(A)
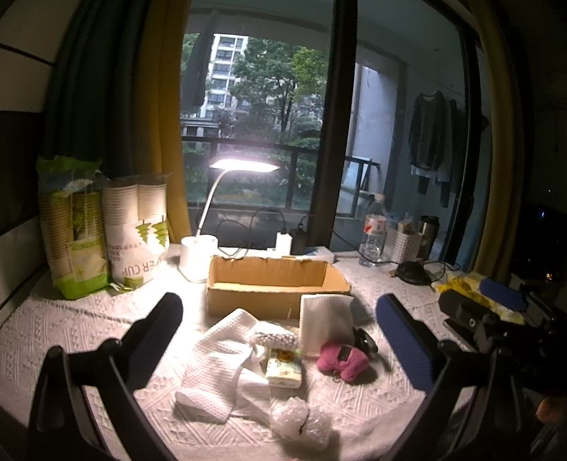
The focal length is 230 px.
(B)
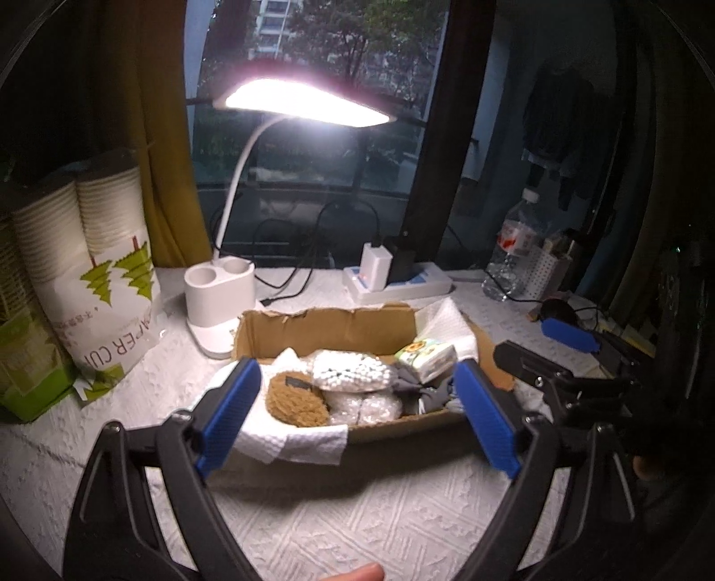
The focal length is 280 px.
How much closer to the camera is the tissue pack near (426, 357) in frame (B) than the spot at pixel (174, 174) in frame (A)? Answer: 10.9 inches
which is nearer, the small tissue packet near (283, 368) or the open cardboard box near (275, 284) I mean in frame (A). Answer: The small tissue packet
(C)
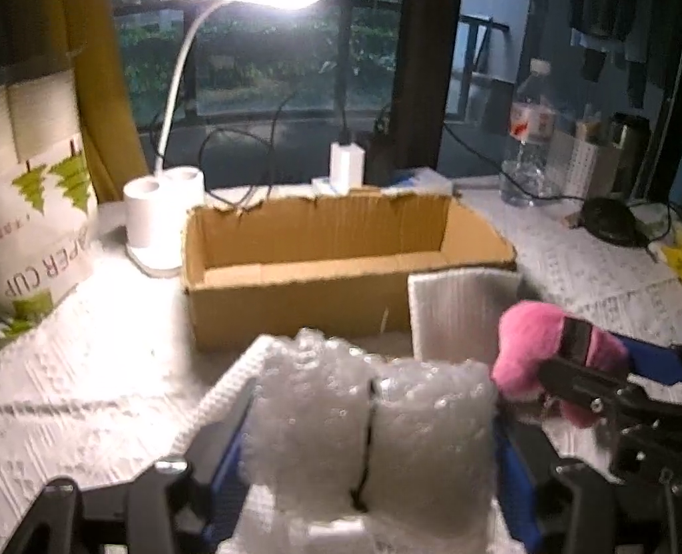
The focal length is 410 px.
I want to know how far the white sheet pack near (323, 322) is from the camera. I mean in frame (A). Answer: ~12.9 inches
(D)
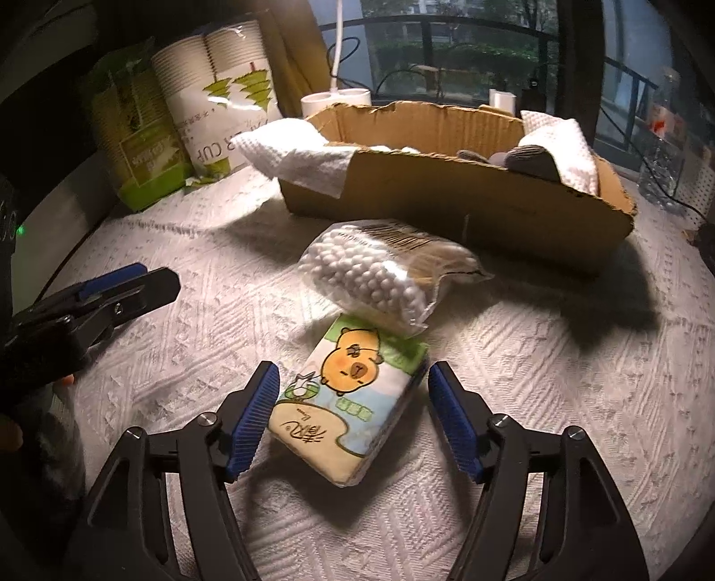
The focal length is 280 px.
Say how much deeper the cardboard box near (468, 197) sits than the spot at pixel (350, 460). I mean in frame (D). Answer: ~2.4 inches
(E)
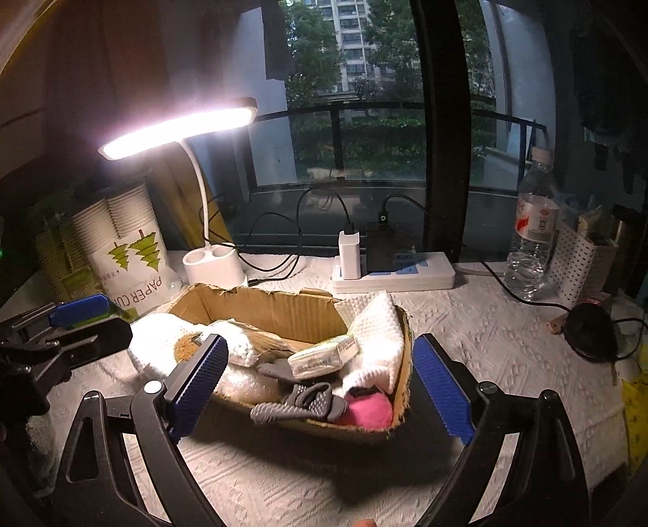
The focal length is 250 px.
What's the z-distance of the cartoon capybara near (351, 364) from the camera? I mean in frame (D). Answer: ~4.2 inches
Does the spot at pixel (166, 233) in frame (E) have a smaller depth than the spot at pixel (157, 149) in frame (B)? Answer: No
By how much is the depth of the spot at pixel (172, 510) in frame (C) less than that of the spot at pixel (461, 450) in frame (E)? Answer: 3.3 inches
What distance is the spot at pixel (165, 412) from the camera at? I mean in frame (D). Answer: ~4.8 inches
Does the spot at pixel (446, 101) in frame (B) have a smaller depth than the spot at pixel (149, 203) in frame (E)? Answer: No
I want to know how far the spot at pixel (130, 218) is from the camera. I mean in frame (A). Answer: ~14.2 inches
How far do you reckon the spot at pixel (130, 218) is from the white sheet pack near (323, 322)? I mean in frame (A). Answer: ~14.9 inches
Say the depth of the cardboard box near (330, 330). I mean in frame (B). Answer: ~11.3 inches
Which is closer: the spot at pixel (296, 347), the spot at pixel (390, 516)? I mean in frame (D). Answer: The spot at pixel (390, 516)
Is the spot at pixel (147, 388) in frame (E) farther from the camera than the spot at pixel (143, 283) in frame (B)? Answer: No
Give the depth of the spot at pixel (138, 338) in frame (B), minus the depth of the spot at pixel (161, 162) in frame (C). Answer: -6.6 inches
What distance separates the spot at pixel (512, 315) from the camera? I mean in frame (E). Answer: ~10.6 inches
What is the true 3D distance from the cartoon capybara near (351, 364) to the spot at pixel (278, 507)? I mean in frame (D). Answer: ~3.0 inches
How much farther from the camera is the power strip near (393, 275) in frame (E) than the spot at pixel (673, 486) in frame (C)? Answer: 11.5 inches
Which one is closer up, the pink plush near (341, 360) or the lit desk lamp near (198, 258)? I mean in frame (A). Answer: The pink plush
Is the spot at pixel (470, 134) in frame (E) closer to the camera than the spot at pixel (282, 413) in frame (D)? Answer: No
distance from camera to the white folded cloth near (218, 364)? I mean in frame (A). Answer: ~10.1 inches
